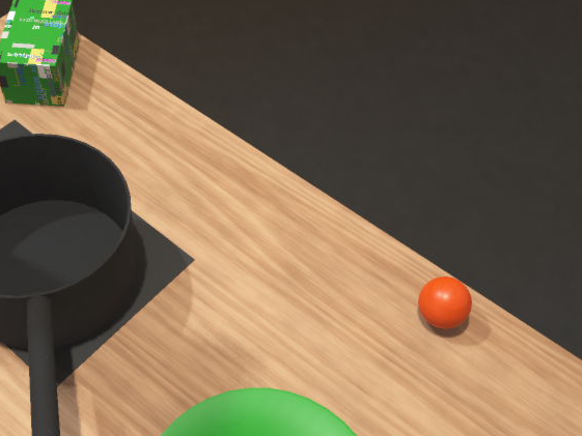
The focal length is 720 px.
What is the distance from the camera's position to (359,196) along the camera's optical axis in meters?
1.846

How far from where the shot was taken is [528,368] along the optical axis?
79.5 cm

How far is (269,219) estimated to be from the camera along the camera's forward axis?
871mm

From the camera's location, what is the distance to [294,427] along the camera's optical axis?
0.715 meters

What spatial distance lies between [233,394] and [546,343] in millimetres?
355

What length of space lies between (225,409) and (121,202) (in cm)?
24.8

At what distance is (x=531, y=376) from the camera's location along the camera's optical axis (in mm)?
789

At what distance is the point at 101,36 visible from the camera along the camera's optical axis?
2.081 metres

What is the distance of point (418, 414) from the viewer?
74.9 cm

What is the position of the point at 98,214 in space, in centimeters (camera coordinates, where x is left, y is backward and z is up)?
(22.7, -84.0, 0.4)

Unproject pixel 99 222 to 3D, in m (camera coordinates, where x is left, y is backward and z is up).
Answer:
(0.224, -0.834, -0.005)

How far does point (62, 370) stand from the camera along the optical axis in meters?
0.730

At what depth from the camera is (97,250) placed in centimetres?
81.2

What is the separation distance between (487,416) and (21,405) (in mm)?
474

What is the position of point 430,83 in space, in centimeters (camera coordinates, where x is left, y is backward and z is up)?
(-40.0, -211.4, 38.9)
